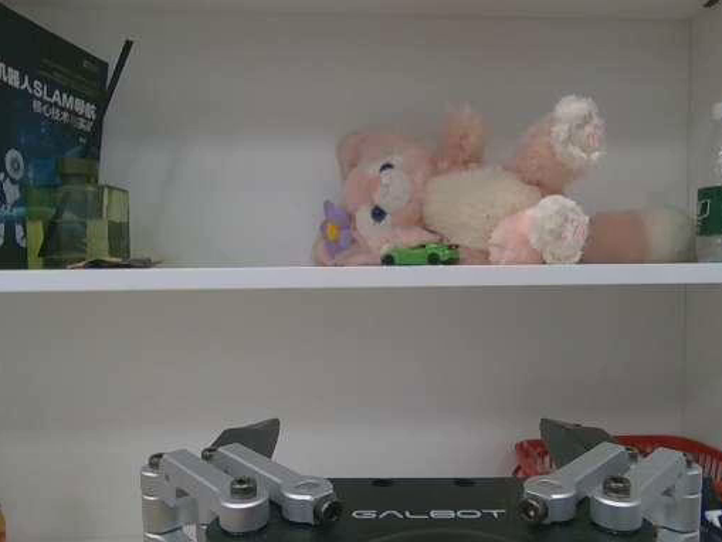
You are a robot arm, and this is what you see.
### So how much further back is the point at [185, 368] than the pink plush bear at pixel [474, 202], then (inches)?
The gap is 4.5 inches.

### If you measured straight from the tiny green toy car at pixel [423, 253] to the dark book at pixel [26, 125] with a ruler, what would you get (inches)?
They're about 16.8 inches apart.

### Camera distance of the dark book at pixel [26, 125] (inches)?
About 23.3 inches.

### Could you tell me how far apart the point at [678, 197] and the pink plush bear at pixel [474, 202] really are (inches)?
It's about 13.0 inches.

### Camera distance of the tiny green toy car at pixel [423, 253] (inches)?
Roughly 21.9 inches from the viewpoint.

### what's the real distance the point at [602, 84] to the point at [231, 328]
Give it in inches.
That's roughly 22.8 inches.

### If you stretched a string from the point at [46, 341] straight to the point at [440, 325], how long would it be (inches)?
I'd say 19.8 inches.

